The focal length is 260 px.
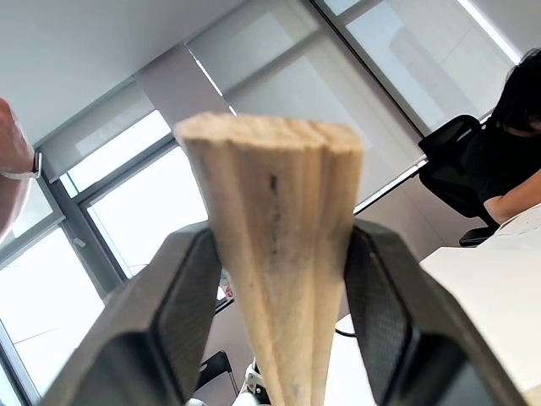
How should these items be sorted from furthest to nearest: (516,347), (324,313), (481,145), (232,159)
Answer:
1. (481,145)
2. (516,347)
3. (324,313)
4. (232,159)

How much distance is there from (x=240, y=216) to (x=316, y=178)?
24mm

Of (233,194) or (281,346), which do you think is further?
(281,346)

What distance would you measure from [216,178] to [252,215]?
0.01m

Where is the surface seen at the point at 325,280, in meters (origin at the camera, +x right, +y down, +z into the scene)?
(0.018, 0.022, 0.087)

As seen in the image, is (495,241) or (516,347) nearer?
(516,347)

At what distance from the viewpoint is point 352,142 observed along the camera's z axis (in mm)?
70

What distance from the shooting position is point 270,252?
3.13 inches

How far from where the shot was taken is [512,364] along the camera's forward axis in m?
0.35

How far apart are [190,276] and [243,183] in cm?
2.8

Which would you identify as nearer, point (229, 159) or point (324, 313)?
point (229, 159)

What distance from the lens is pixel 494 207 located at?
832 mm

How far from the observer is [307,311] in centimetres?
9.3

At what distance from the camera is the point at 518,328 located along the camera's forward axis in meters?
0.40

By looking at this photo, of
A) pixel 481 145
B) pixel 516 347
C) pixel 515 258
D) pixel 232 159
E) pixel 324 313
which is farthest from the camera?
pixel 481 145

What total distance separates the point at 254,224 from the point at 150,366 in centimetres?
4.2

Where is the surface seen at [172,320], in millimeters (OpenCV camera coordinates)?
(-23, 24, 58)

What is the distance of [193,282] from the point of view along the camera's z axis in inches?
2.63

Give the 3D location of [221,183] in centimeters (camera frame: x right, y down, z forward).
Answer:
(-1.5, -0.9, 7.3)

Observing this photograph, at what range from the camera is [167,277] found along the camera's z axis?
0.06 meters

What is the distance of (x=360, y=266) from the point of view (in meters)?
0.07

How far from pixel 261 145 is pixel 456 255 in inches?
35.89
